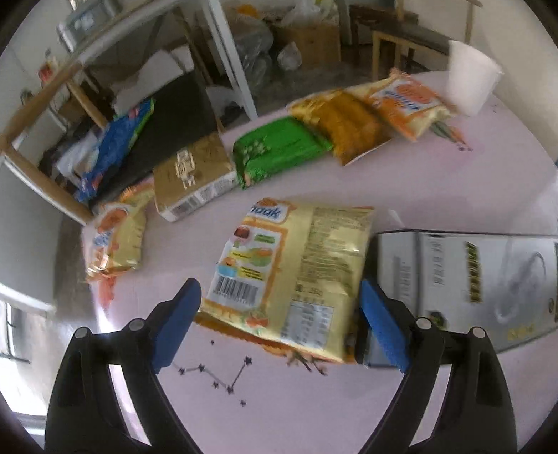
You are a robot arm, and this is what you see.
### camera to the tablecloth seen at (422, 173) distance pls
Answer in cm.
14.7 centimeters

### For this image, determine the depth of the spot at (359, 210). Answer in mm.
132 millimeters

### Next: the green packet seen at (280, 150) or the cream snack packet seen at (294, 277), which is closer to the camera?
the cream snack packet

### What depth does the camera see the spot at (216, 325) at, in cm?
12.2 centimeters

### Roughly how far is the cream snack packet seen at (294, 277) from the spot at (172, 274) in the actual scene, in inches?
4.0 inches

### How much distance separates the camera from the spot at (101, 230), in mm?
167 millimeters

